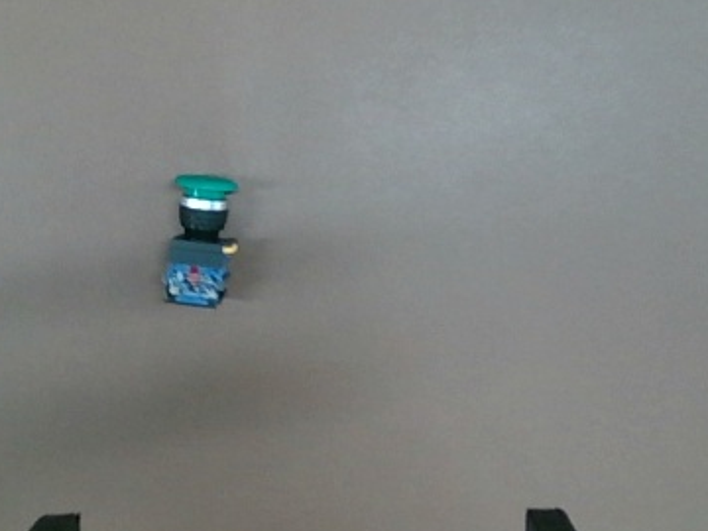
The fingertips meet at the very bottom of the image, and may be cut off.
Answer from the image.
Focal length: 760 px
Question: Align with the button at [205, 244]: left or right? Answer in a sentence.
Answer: The lateral correction needed for the button at [205, 244] is to the left.

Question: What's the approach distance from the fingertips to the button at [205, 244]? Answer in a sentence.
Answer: To be level with the button at [205, 244], the gripper must still advance 0.307 metres.

